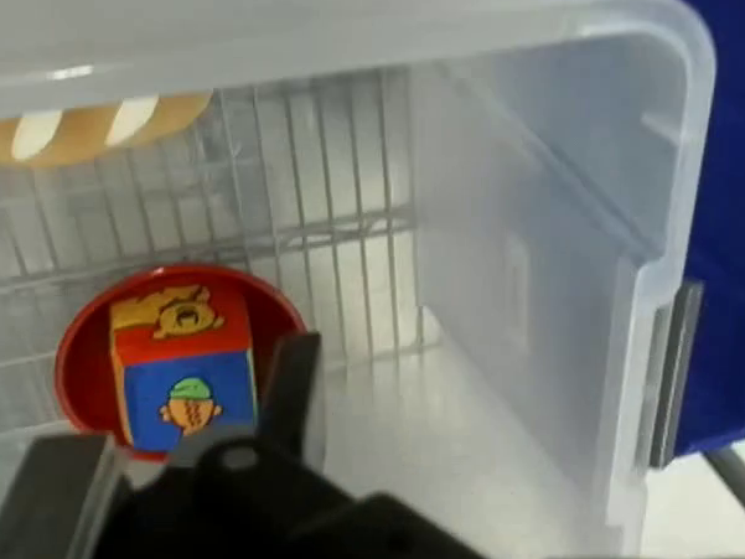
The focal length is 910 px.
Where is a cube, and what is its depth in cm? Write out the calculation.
Position in the image: (182, 326)
Opposite edges: (115, 372), (252, 355)
Size in pixels = √((252 − 115)² + (372 − 355)²) = 138 px
Physical size ≈ 7.7 cm
Distance from the camera = focal length × physical size / size in pixels = 910 × 7.7 / 138 = 50.8 cm
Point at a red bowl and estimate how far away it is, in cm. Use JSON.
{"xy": [83, 363], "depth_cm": 56.4}
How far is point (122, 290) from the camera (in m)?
0.557
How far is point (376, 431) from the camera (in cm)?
72.1
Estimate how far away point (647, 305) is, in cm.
38.9
